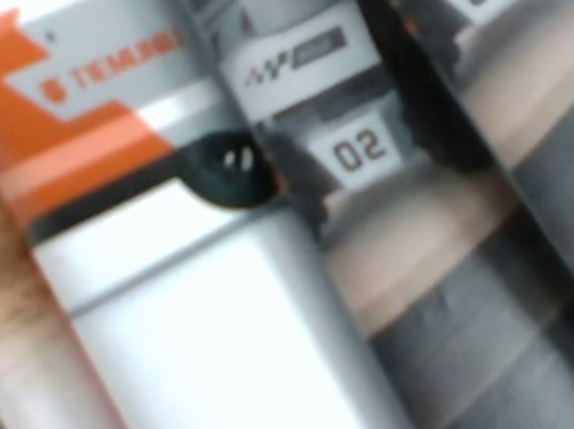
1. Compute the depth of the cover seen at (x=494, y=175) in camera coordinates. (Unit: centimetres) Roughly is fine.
About 11 cm.
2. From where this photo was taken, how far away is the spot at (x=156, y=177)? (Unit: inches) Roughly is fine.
About 4 in.
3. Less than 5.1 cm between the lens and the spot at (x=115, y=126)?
Nope.
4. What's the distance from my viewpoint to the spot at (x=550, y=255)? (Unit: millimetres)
About 116 mm.
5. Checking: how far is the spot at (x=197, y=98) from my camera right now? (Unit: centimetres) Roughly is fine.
About 10 cm.
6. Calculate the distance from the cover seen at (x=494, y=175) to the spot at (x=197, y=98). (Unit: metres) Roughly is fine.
About 0.03 m.
